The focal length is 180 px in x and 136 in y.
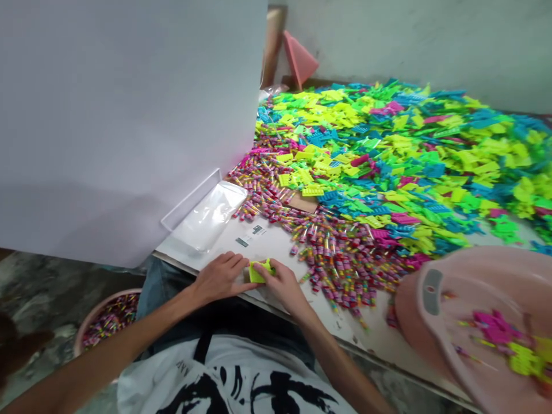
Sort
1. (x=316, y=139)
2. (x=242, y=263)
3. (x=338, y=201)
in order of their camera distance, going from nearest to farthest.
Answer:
(x=242, y=263) → (x=338, y=201) → (x=316, y=139)

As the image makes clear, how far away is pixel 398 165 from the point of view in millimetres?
677

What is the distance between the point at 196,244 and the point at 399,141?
0.766 m

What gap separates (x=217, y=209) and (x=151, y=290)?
31.3 cm

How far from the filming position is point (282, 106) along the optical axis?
0.755m

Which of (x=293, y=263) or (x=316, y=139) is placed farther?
(x=316, y=139)

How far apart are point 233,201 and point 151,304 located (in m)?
0.391

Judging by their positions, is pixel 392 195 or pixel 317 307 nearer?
pixel 317 307

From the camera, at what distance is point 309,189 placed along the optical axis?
0.547 m

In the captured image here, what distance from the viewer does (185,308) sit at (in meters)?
0.298

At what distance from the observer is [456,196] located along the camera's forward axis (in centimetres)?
68.6

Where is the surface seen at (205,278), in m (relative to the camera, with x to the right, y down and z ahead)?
(-0.141, 0.190, 0.342)

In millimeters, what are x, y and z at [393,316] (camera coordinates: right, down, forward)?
(220, 286, 427)

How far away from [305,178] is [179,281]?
1.675 feet

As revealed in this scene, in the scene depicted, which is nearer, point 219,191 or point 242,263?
point 242,263

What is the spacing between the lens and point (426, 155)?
69.9 cm

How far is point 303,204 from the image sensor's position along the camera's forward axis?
53.8cm

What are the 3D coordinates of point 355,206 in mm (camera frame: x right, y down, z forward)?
(205, -2, 561)

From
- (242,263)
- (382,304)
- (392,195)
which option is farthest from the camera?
(392,195)

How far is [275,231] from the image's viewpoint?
0.486m

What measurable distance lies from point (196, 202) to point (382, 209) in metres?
0.501

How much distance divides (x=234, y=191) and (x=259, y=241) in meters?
0.190

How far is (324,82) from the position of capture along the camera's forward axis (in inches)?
37.73
